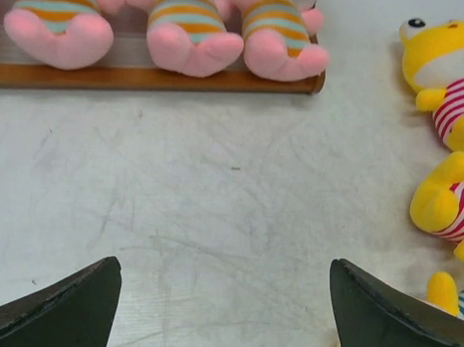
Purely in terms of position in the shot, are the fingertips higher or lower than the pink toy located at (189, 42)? Lower.
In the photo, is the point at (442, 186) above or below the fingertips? Above.
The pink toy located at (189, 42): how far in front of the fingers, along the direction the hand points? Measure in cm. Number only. 29.9
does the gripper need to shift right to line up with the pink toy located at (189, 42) No.
